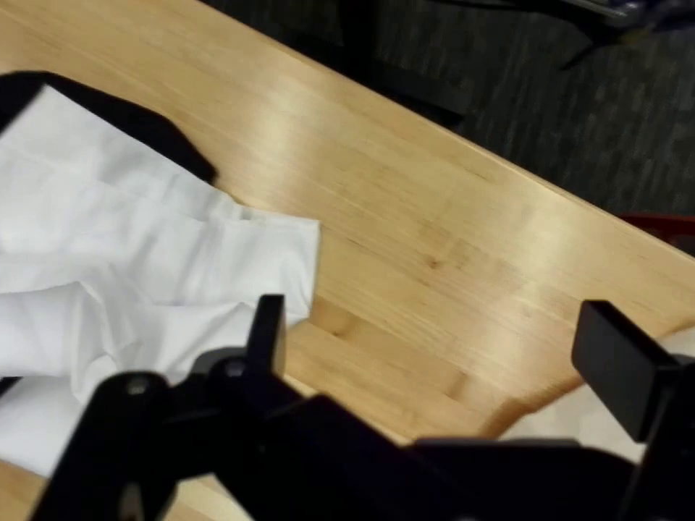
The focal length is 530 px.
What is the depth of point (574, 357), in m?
0.162
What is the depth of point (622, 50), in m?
1.317
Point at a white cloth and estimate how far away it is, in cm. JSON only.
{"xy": [99, 272], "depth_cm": 41.9}
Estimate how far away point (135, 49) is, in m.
0.471
